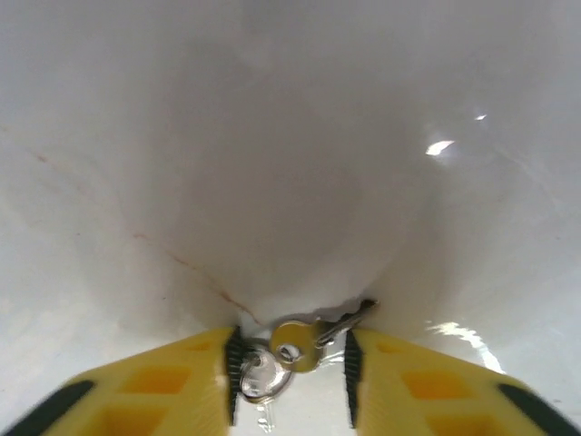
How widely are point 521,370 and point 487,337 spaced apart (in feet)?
0.053

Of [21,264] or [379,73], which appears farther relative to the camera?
[21,264]

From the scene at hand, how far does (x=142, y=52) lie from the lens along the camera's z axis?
61 mm

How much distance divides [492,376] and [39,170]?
0.099 m

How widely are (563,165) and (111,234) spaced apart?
9.3cm

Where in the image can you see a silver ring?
(259, 377)

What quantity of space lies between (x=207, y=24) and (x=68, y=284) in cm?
7.1

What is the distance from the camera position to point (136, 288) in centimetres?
8.7

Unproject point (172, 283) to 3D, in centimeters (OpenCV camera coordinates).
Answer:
(-2.8, 1.6, 8.6)

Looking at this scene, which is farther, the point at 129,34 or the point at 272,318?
the point at 272,318

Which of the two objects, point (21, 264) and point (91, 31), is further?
point (21, 264)

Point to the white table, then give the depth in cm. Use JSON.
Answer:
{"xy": [272, 136], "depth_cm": 6.6}

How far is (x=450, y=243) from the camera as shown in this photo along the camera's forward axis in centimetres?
7.5

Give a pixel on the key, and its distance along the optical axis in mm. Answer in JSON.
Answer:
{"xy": [295, 345], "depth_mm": 90}

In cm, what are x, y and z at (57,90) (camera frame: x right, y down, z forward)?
(-4.2, -2.3, 6.5)

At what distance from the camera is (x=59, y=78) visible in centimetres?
6.4

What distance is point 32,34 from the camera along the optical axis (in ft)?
0.199

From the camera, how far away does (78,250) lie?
0.083m

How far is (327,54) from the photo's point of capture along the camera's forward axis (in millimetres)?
59

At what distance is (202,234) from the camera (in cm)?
7.8
